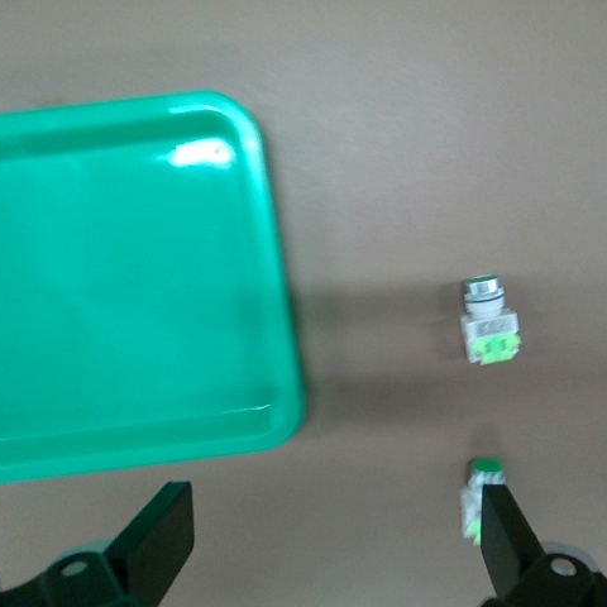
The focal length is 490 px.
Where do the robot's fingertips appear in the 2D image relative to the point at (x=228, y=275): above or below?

In the 2D image, the robot's fingertips are below the point at (x=228, y=275).

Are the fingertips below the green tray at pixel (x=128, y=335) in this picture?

Yes.

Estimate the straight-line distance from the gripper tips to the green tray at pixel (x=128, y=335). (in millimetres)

292 millimetres in a straight line.

